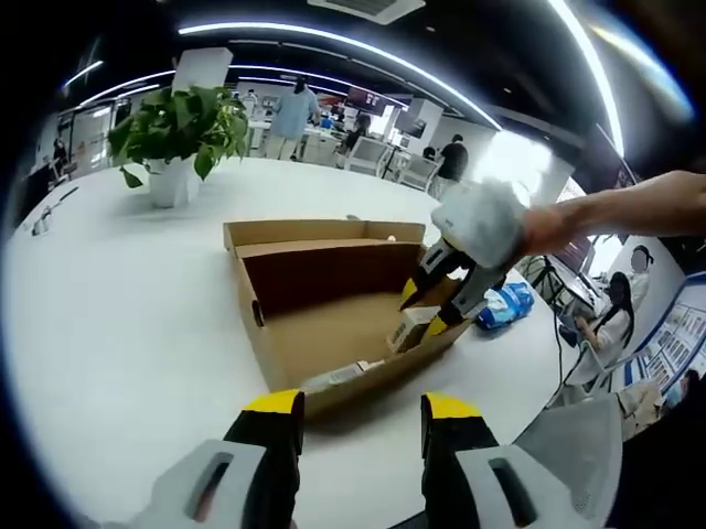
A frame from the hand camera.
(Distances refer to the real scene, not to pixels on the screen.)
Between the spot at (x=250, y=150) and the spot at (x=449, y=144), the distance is 286.6 cm.
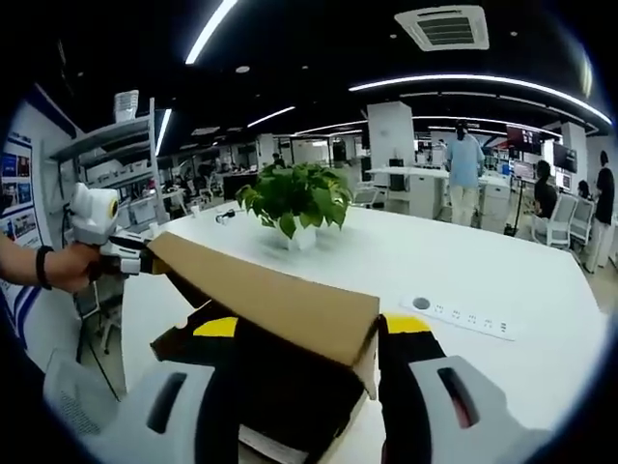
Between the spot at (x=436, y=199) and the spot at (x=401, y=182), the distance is 149.3 cm.
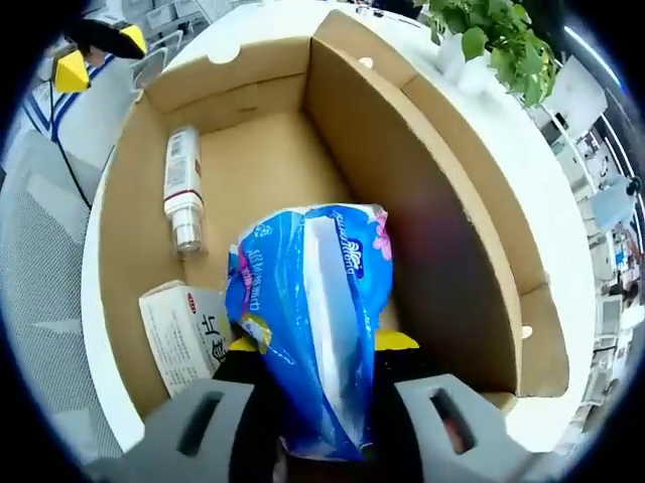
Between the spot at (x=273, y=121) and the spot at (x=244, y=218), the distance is 11.1 cm.
